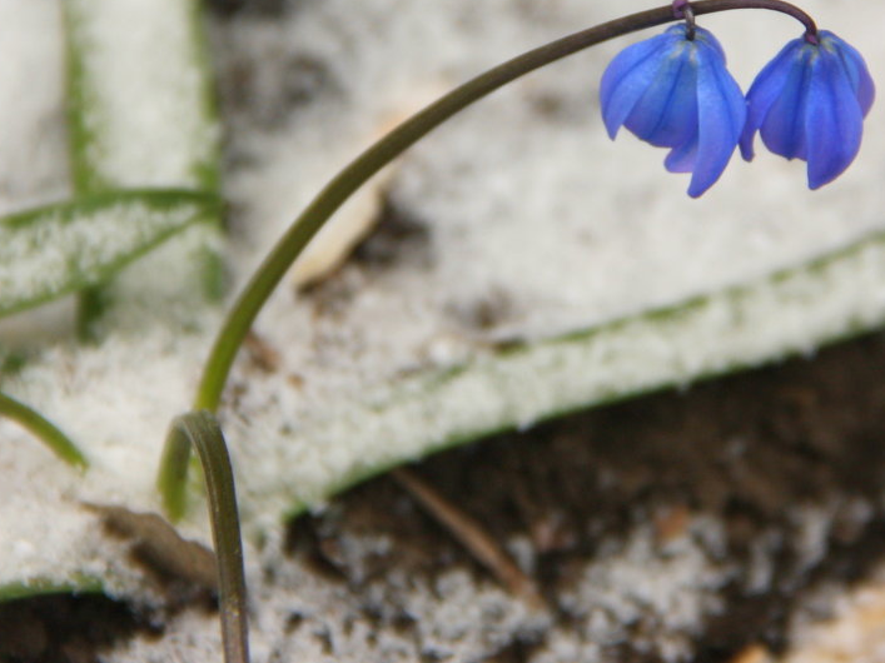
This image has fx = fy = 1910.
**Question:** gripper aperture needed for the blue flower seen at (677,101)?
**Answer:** 15 millimeters

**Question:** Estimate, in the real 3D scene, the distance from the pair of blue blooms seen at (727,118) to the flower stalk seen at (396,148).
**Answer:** 39 millimeters

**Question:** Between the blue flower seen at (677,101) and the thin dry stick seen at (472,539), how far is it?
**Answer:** 81 millimeters

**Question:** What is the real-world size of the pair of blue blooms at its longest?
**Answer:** 27 millimeters

